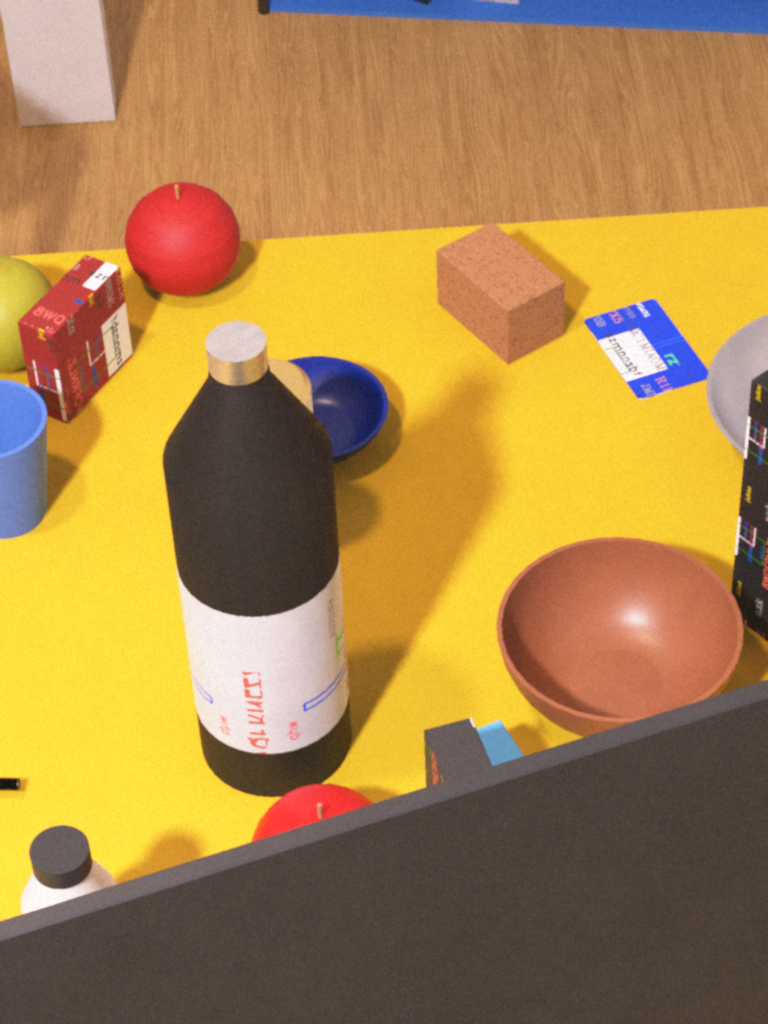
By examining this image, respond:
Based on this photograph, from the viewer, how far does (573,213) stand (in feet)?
9.798

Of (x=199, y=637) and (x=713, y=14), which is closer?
(x=199, y=637)

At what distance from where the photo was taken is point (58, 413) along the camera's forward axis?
1.667 m

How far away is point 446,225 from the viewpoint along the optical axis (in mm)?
2979

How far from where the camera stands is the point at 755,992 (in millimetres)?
1070

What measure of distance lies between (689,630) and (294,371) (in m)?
0.279

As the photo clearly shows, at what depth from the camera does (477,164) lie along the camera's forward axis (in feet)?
10.027

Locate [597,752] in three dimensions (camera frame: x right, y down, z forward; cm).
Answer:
(7.6, 8.6, 91.0)

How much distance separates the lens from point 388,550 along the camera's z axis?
1582 millimetres

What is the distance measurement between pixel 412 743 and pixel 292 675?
0.411ft

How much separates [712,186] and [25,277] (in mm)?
1498

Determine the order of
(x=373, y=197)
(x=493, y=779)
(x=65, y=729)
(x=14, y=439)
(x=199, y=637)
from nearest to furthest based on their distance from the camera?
(x=493, y=779), (x=199, y=637), (x=65, y=729), (x=14, y=439), (x=373, y=197)

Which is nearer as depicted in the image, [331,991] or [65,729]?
[331,991]

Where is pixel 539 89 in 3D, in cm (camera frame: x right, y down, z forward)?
(19.3, -52.4, 315.5)

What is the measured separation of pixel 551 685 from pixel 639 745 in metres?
0.578

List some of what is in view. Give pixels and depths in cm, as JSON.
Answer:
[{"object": "card", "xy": [647, 349], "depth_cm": 170.0}, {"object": "box", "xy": [76, 337], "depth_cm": 164.0}]

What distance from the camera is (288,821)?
135.0 cm

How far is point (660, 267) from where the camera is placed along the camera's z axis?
1758 millimetres
